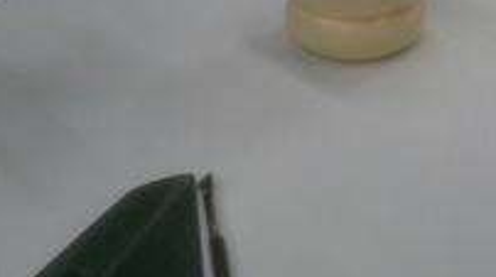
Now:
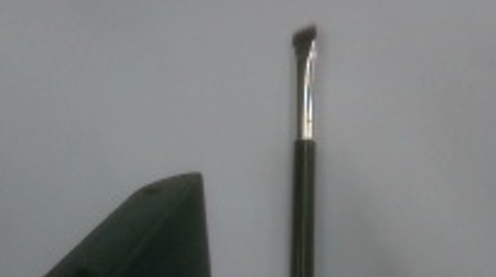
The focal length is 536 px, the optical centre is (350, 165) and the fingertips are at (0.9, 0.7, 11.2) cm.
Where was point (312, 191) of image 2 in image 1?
[227, 269]
